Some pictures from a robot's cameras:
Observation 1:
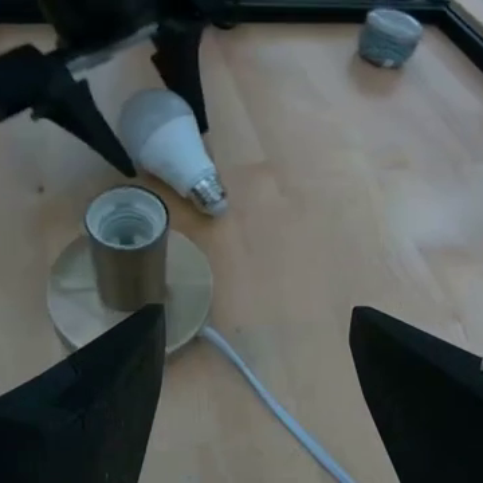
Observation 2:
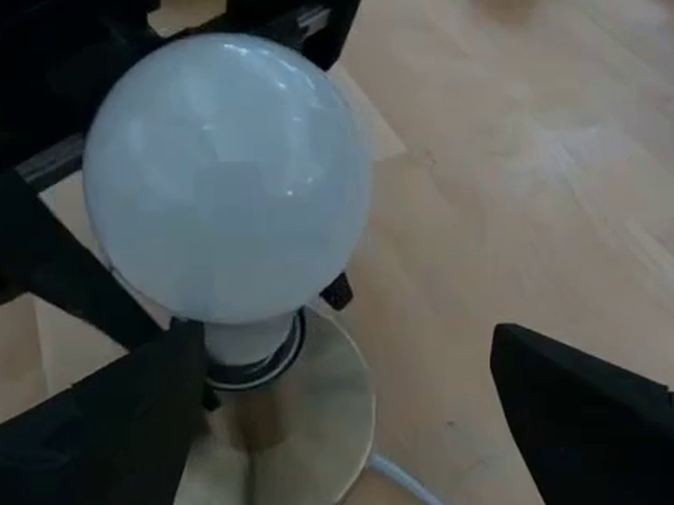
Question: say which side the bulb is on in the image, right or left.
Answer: Left.

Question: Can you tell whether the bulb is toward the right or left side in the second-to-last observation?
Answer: Left.

